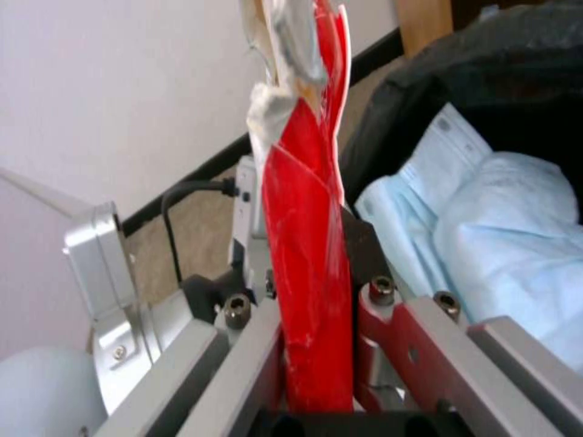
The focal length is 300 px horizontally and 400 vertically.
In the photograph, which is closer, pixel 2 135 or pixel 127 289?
pixel 127 289

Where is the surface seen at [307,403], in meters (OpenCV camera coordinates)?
(0.004, 0.034, 0.073)

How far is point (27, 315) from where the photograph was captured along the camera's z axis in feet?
2.601

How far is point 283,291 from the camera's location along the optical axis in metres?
0.075

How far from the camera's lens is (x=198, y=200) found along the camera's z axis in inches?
36.68

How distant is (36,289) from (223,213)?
551mm

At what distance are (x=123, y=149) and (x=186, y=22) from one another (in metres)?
0.362

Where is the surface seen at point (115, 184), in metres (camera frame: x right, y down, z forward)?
(-0.552, -0.082, 0.918)

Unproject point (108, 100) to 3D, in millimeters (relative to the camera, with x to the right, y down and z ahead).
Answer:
(-462, -225, 736)

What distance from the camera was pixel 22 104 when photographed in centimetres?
71.2

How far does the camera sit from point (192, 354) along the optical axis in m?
0.072

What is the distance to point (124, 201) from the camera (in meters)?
0.972

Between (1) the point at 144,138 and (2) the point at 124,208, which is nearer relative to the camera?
(1) the point at 144,138

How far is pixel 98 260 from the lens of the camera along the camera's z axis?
15.4 cm

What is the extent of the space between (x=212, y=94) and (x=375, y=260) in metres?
0.743

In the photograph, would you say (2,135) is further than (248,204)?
Yes

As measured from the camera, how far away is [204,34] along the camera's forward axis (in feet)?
2.174

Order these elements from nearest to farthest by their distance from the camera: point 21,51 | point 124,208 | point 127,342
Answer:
point 127,342, point 21,51, point 124,208

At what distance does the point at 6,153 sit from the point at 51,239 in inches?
8.33

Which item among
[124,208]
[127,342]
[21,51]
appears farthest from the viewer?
[124,208]

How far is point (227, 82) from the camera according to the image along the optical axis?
2.453ft

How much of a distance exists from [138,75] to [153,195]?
0.350 m

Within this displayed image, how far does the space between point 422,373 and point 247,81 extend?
2.464ft
